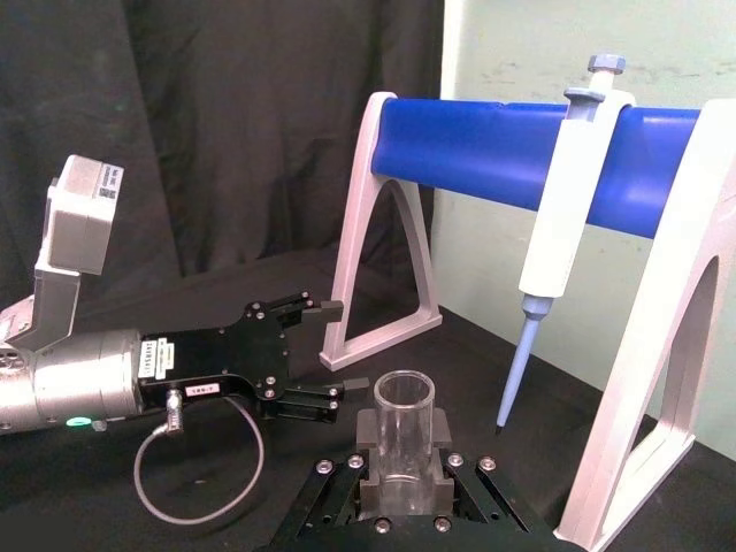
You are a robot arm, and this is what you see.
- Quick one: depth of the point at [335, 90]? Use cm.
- About 74.4 centimetres from the camera.
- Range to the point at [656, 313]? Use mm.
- Roughly 238 millimetres from the viewpoint.
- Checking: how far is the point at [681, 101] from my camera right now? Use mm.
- The camera is 578 millimetres from the point at [681, 101].
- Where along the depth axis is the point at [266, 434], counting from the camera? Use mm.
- Close to 406 millimetres.
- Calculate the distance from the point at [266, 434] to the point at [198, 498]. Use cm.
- It's about 7.7 centimetres.
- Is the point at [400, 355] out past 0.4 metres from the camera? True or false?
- true
